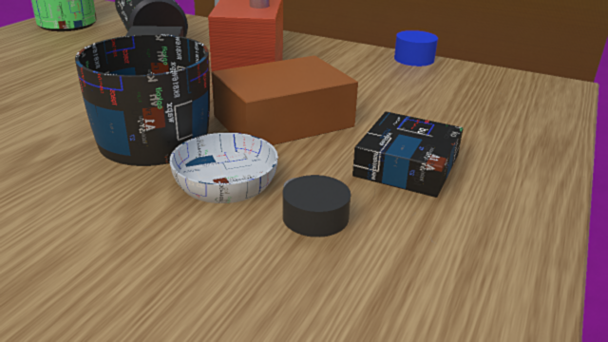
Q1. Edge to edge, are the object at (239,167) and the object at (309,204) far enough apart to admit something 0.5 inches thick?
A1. yep

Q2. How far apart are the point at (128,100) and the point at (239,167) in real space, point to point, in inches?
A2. 3.7 inches

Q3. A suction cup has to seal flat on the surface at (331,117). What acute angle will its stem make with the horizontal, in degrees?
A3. 0°

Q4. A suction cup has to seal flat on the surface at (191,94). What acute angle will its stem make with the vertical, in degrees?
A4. 88°

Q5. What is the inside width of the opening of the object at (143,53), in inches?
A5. 3.7 inches

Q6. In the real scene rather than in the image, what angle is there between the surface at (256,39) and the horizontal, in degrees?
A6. 90°

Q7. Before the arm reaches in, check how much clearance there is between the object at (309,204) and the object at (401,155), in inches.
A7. 1.5 inches

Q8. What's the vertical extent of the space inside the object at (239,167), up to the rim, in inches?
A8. 0.6 inches

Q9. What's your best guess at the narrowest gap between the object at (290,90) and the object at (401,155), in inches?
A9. 1.2 inches

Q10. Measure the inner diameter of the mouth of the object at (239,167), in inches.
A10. 2.9 inches

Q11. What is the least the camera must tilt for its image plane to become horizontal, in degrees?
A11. 60°

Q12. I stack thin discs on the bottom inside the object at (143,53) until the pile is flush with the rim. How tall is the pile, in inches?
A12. 2.8 inches

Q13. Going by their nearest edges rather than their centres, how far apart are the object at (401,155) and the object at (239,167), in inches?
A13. 2.2 inches

